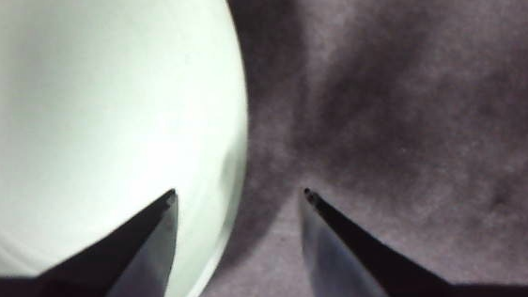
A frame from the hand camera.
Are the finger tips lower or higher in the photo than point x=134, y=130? lower
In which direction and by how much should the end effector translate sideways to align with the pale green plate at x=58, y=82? left 7.8cm
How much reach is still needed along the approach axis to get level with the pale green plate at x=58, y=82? 5.7cm
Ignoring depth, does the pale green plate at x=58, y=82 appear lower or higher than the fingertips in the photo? higher
